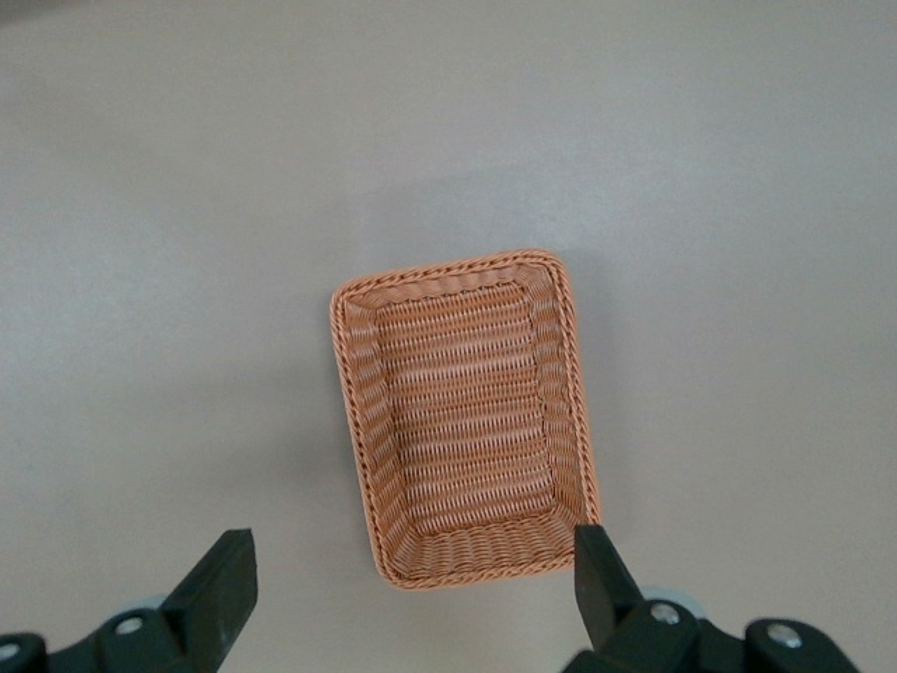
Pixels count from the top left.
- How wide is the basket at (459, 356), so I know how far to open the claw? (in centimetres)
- 24.2 cm
